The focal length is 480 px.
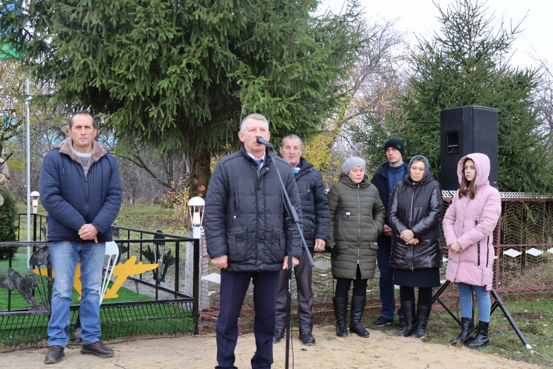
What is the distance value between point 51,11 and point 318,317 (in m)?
4.88

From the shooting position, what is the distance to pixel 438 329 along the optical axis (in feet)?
16.5

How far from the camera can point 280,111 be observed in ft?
21.1

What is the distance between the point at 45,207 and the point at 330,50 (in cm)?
413

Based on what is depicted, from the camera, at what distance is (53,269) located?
167 inches

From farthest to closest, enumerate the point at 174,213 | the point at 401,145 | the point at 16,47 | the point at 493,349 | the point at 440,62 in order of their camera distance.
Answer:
the point at 174,213
the point at 440,62
the point at 16,47
the point at 401,145
the point at 493,349

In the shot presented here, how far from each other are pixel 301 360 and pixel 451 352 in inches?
54.6

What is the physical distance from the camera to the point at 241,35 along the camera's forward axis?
20.9 ft

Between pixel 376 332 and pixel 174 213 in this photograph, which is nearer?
pixel 376 332

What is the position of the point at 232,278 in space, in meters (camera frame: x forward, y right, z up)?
(3.36, -0.31, -0.66)

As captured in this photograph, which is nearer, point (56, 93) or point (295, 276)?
point (295, 276)

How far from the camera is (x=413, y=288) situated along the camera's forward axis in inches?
195

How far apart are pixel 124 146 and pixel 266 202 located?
12.0 feet

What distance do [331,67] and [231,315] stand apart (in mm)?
4427

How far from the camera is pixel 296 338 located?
188 inches

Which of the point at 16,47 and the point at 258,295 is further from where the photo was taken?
the point at 16,47

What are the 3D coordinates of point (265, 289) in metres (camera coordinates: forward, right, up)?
(3.40, -0.08, -0.75)

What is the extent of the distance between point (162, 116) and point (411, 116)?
3971 mm

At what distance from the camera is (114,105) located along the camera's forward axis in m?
6.59

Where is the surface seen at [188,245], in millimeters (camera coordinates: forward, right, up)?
(5930, -1092, -760)

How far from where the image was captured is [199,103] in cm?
636

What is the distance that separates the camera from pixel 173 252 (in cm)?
1023

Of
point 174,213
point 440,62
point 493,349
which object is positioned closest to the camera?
point 493,349
